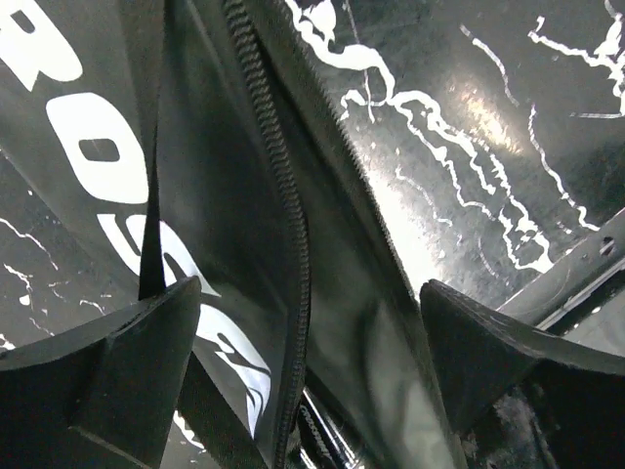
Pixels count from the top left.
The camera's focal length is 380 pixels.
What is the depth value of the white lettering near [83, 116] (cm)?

Maybe 19.2 centimeters.

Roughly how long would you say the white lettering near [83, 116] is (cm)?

around 5.9 centimeters

